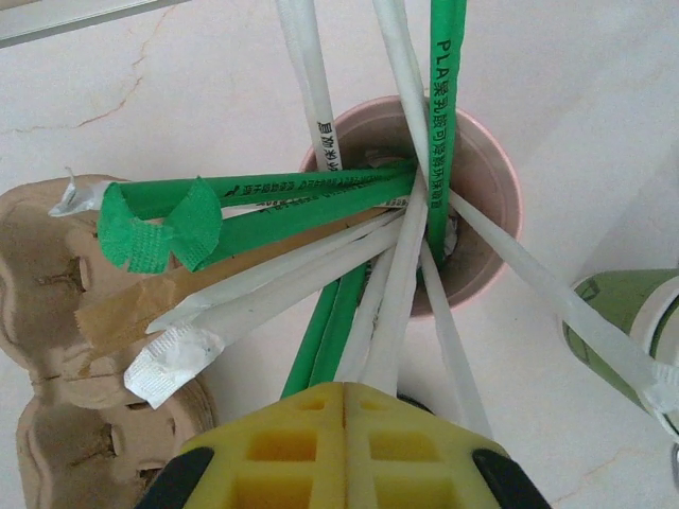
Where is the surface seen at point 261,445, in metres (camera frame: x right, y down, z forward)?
(-0.013, 0.033, 0.071)

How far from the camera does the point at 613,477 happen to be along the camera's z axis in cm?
27.9

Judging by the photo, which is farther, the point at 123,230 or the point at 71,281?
the point at 71,281

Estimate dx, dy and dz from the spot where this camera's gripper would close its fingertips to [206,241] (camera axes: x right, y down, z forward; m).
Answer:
(-0.032, -0.037, 0.003)

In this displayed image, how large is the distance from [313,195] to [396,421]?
98 millimetres

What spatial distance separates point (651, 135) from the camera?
272 mm

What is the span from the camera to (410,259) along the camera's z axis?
0.502 ft

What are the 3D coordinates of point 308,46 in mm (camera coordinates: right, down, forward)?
(-9, -63, 125)

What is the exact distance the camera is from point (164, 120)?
296 mm

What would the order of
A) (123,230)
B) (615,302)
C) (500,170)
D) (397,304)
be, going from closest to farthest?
(123,230), (397,304), (500,170), (615,302)

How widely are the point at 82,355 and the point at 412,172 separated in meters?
0.206

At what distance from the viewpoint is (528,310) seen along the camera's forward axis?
28.0 cm

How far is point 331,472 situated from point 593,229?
281 millimetres

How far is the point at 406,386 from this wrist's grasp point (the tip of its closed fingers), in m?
0.208

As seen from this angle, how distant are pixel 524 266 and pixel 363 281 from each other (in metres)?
0.058

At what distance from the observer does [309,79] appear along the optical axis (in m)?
0.136

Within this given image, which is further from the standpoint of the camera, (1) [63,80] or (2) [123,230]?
(1) [63,80]

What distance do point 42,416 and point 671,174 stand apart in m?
0.411

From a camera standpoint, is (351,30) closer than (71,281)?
No

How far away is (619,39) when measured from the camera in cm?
27.4

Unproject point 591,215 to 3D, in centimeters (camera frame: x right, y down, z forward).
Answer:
(16.9, -2.6, 27.6)

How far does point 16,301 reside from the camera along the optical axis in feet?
0.746

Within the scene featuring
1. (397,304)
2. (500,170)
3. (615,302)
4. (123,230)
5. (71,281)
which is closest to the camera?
(123,230)

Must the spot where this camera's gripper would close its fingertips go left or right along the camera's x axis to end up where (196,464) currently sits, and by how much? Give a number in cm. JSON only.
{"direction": "left", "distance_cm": 2.2}

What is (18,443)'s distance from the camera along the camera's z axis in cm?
22.9

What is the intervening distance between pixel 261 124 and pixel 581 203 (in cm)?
22.4

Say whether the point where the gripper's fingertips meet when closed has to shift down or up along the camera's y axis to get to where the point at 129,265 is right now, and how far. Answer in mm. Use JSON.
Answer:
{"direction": "up", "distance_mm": 31}
